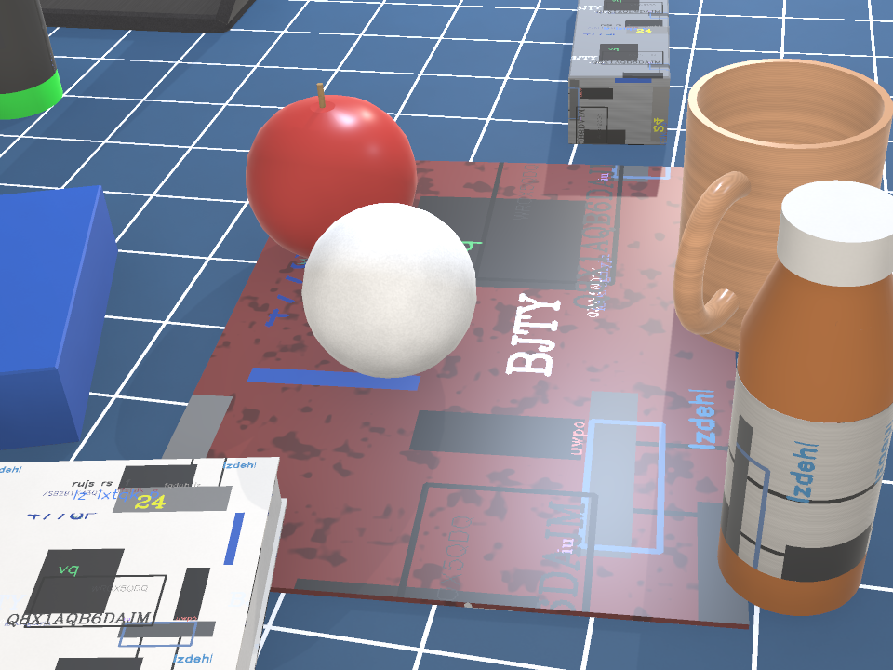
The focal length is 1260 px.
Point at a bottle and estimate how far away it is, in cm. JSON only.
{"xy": [812, 405], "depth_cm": 32.6}
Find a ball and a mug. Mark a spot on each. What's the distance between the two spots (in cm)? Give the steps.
Ball: at (389, 290), depth ≈ 43.3 cm
Mug: at (763, 173), depth ≈ 43.0 cm
Offset across the image ≈ 13.4 cm
Depth offset = 43.3 - 43.0 = 0.3 cm
Straight-line distance = sqrt(offset across the image^2 + depth offset^2) = sqrt(13.4^2 + 0.3^2) = 13.4 cm
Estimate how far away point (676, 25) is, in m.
0.727
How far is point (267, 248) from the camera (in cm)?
55.4
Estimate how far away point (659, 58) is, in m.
0.608
